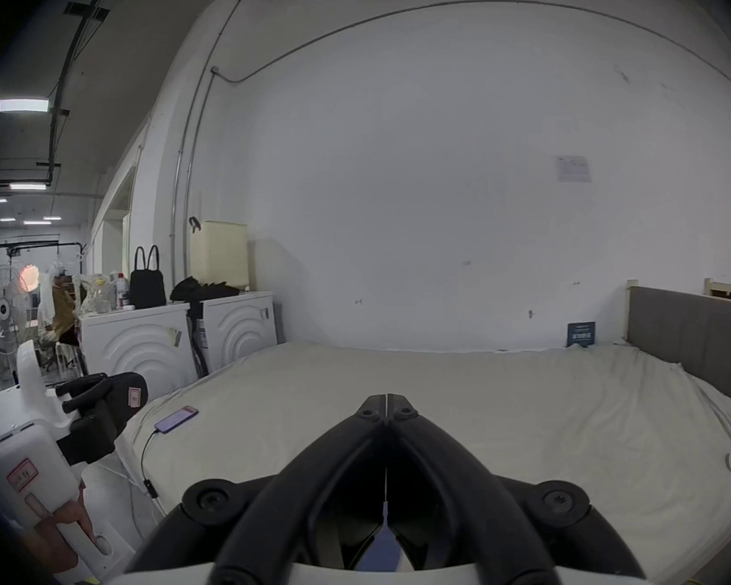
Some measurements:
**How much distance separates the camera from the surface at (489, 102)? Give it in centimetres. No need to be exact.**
110 centimetres

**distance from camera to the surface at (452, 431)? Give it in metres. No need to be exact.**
0.57 metres

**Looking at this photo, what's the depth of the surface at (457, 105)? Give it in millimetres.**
1186 millimetres

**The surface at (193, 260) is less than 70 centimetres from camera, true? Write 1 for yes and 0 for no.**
0

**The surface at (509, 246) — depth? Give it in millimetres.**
1168 millimetres

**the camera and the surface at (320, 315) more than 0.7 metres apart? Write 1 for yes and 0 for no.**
1

